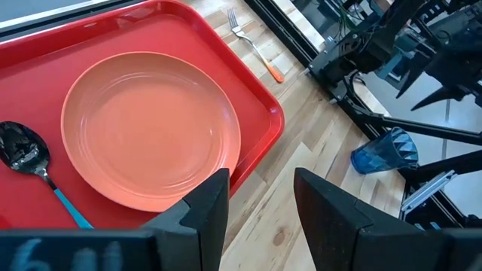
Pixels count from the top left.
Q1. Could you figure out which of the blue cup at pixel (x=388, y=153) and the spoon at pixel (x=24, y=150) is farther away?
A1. the blue cup

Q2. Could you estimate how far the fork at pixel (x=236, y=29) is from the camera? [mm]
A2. 573 mm

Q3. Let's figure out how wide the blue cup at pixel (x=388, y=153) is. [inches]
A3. 3.0 in

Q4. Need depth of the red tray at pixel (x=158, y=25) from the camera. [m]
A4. 0.465 m

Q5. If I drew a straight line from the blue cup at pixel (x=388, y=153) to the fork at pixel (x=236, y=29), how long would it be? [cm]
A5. 43.8 cm

